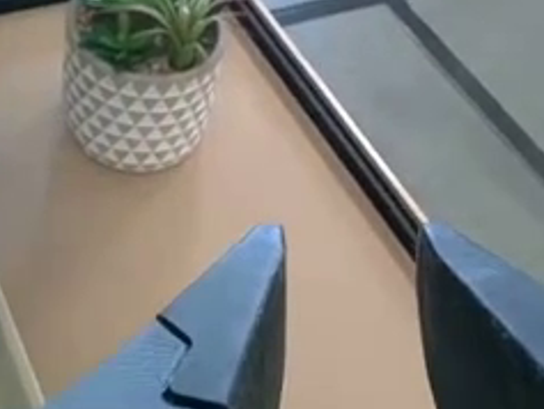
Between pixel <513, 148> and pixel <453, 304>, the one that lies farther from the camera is pixel <513, 148>.
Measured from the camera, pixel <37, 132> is 28 in away.
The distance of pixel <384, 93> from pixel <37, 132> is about 66 in.
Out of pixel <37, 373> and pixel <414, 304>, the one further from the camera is pixel <414, 304>.
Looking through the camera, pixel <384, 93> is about 89 in away.
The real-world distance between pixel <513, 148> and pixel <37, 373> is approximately 75 in.
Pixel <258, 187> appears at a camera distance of 29 in.
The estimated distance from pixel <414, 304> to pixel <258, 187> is 7 in.
